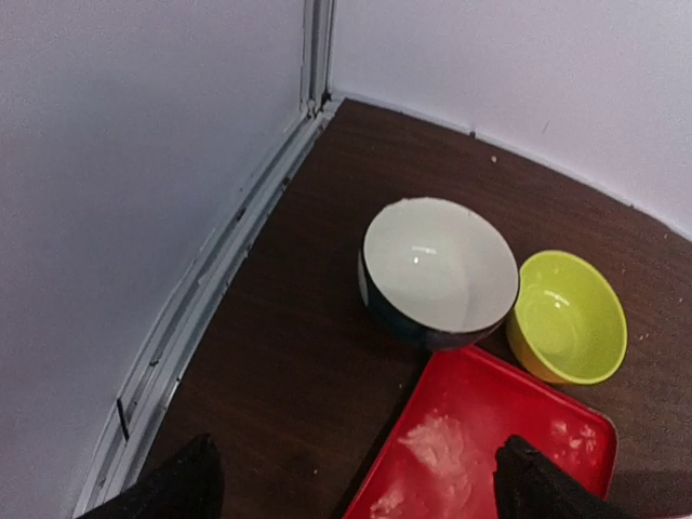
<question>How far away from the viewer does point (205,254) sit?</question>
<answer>The depth is 31.9 cm.</answer>
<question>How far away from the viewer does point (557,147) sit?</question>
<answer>The depth is 43.0 cm.</answer>
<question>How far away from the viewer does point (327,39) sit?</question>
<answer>The depth is 39.7 cm.</answer>
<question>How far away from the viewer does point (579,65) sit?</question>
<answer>The depth is 33.1 cm.</answer>
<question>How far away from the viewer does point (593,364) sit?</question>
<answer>The depth is 24.5 cm.</answer>
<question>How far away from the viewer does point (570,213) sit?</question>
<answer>The depth is 38.1 cm.</answer>
